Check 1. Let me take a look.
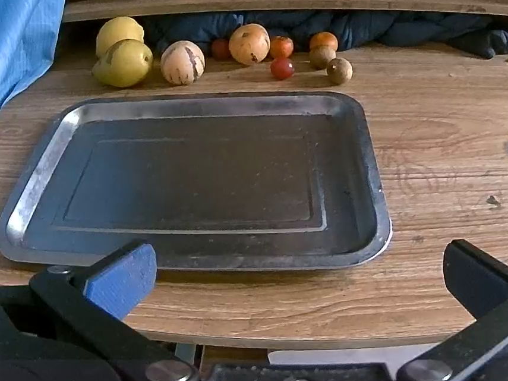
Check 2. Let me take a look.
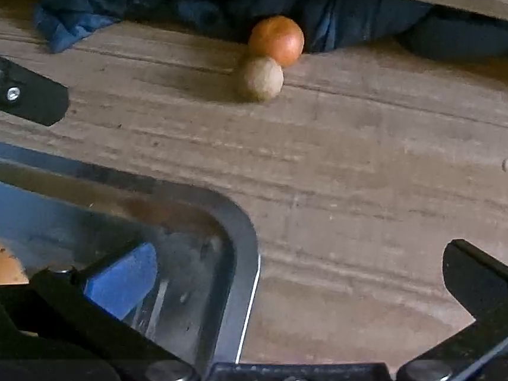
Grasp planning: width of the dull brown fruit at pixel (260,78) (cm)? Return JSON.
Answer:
{"value_cm": 2.3}
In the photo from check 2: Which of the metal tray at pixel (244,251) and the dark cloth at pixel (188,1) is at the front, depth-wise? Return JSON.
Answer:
{"value": "metal tray"}
